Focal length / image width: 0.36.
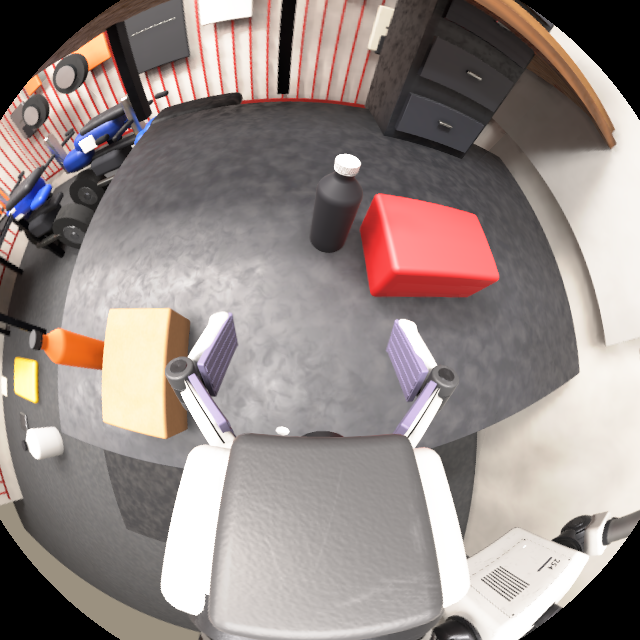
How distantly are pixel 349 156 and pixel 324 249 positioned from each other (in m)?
0.21

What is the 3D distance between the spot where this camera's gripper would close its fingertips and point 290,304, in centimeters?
31.2

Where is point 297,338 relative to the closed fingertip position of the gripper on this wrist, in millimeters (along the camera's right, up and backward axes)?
(-39, -28, -290)

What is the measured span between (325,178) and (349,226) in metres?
0.11

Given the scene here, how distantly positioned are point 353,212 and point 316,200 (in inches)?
2.62

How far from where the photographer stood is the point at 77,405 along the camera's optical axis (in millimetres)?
309

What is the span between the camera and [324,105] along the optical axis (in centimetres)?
67.9

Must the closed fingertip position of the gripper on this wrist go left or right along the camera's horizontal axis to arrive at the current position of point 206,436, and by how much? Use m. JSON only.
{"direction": "left", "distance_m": 0.038}

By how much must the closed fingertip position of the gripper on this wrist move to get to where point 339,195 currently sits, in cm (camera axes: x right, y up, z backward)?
(3.4, 20.1, -18.0)

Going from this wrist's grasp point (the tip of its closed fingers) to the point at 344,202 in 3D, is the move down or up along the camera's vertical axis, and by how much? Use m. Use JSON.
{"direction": "up", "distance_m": 0.192}

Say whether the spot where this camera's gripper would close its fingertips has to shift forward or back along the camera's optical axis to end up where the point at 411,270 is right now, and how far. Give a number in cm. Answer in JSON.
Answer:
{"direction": "forward", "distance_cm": 21.1}

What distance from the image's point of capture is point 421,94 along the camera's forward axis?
442 millimetres

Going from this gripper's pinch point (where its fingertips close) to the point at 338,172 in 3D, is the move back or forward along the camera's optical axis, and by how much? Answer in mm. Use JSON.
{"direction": "forward", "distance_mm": 151}

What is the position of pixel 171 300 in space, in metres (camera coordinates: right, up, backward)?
(-0.316, 0.042, -0.412)

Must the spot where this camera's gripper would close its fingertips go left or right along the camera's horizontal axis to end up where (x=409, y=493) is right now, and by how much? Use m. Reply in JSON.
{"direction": "right", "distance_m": 0.017}

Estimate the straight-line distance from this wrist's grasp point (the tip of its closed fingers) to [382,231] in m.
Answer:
0.31

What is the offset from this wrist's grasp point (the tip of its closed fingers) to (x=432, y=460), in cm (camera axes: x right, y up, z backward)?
(3.4, -3.0, 8.9)

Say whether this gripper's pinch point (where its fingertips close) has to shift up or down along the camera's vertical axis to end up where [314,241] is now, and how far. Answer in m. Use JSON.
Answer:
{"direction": "up", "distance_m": 0.171}

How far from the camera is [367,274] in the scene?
1.538 feet

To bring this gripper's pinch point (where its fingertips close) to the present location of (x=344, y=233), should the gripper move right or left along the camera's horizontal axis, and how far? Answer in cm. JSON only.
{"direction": "right", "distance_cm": 5.1}
